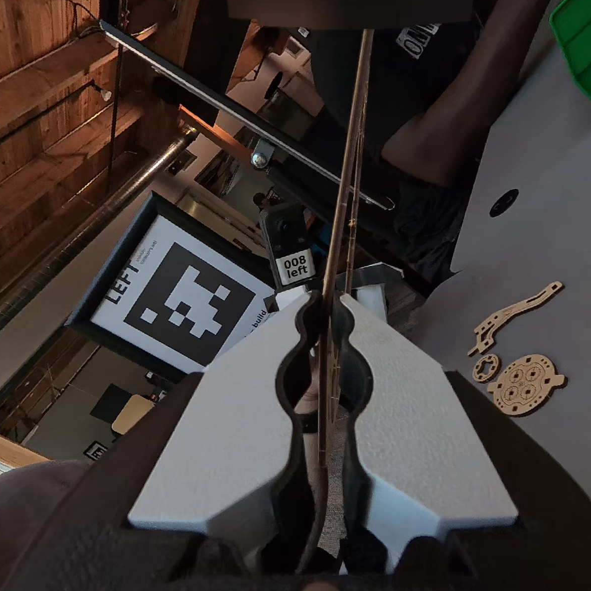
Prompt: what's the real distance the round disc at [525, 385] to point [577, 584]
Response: roughly 19.5 cm

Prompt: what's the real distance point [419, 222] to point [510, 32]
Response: roughly 28.3 cm

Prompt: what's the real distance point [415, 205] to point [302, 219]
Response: roughly 27.7 cm

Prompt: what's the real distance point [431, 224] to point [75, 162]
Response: roughly 571.3 cm

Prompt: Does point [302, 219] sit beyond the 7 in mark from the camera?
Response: yep

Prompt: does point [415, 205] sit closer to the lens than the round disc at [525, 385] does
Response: nope

